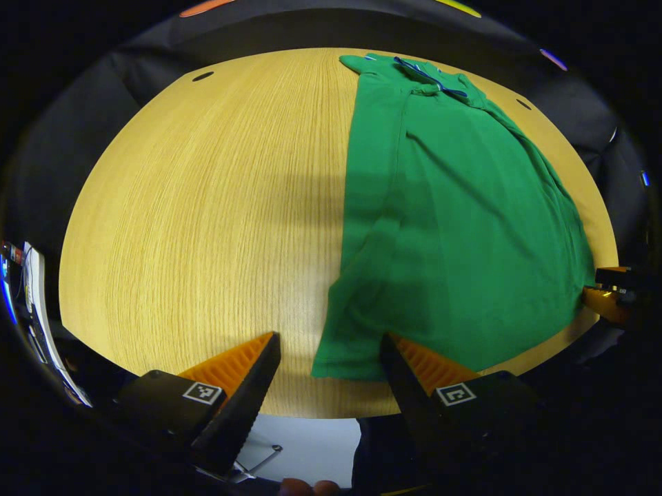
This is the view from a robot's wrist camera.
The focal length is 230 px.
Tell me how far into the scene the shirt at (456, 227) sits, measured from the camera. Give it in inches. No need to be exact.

6 in

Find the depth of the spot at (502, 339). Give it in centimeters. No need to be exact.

13 cm

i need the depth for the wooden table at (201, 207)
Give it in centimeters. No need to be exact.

16 cm

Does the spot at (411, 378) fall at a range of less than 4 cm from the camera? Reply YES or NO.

NO

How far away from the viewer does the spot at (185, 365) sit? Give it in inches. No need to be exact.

5 in

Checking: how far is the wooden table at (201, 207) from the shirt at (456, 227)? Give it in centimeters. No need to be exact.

22 cm

